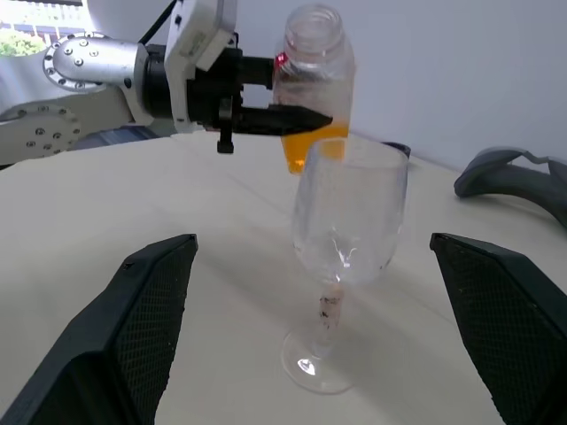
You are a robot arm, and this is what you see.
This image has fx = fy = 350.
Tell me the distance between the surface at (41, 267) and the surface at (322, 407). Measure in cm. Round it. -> Estimated: 30 centimeters.
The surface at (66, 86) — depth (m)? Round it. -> I'd say 0.24 meters.
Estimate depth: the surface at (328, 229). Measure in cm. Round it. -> It's about 20 centimeters away.
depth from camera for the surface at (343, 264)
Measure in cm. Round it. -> 21 centimeters or so.
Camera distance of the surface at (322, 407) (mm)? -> Somewhere near 246 millimeters.
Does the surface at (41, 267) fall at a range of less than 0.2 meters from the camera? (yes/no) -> no
